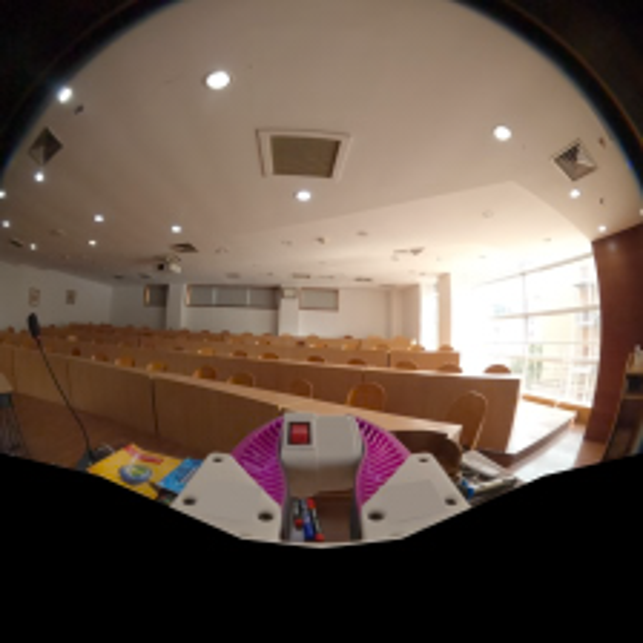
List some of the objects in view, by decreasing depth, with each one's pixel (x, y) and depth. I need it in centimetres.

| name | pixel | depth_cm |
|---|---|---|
| ceiling projector | [170, 265] | 354.9 |
| wooden chair | [208, 371] | 308.3 |
| wooden chair | [299, 388] | 262.5 |
| wooden chair | [365, 394] | 242.8 |
| wooden chair | [469, 411] | 173.1 |
| blue book | [176, 480] | 45.4 |

